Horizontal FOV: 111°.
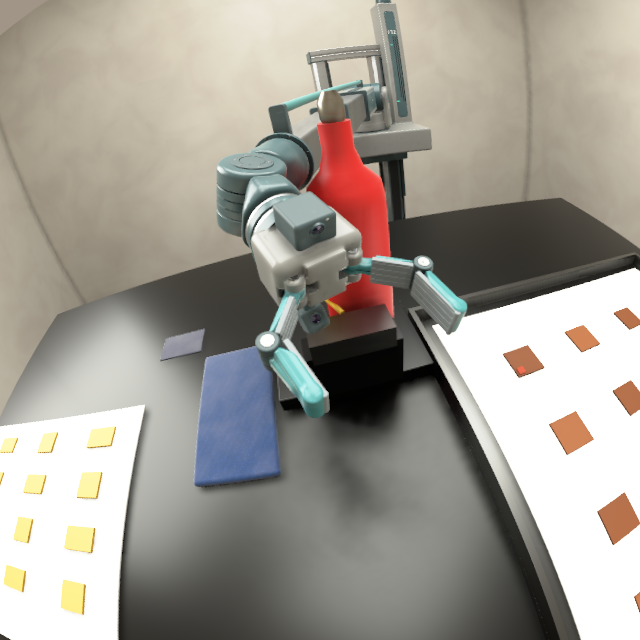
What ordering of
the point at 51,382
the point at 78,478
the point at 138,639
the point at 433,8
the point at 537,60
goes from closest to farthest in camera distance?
the point at 138,639 < the point at 78,478 < the point at 51,382 < the point at 433,8 < the point at 537,60

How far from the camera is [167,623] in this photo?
0.233 meters

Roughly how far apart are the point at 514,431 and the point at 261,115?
214.4 centimetres

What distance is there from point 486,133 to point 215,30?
203.6cm

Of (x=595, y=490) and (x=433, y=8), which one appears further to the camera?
(x=433, y=8)

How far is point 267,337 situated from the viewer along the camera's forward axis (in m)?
0.192

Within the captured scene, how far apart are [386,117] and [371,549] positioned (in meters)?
1.249

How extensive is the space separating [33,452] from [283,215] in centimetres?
65.3

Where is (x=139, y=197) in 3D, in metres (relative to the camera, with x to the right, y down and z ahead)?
(-1.270, -0.862, 1.986)

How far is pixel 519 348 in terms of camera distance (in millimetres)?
428

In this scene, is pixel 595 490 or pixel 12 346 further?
pixel 12 346

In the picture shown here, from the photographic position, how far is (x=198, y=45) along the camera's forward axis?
1.439 metres

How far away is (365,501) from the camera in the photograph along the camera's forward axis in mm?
335

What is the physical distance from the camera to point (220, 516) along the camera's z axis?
342mm

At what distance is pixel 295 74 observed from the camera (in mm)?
1671

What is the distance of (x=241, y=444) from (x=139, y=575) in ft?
0.757

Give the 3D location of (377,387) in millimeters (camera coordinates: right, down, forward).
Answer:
(80, 94, 450)

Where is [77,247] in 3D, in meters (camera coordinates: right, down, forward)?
(-1.916, -0.573, 2.090)

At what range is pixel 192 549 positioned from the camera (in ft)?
1.014

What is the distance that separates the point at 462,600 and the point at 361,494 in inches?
6.70

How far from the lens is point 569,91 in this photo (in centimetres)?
142.3

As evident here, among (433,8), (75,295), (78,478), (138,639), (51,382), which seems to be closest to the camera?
(138,639)
